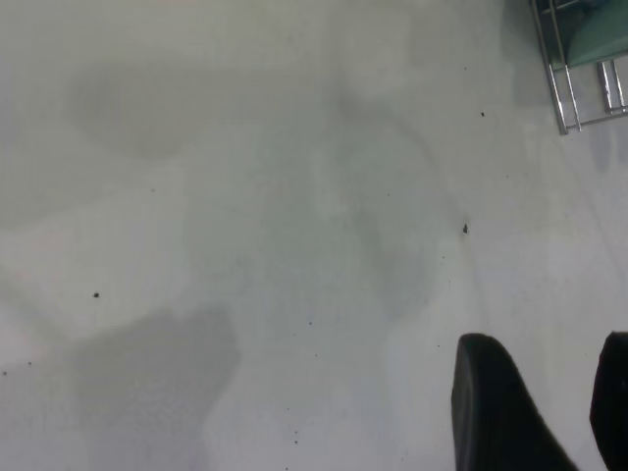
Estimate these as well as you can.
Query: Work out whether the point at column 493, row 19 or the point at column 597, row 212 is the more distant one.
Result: The point at column 597, row 212 is farther.
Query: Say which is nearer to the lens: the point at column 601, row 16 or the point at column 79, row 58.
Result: The point at column 79, row 58, it seems.
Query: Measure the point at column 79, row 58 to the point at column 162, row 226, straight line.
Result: It comes to 5.2 cm.
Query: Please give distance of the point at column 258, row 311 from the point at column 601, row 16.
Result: Straight line: 25.7 cm.
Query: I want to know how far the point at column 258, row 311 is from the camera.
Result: Around 20.7 cm.
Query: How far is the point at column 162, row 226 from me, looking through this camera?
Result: I'd estimate 18.4 cm.
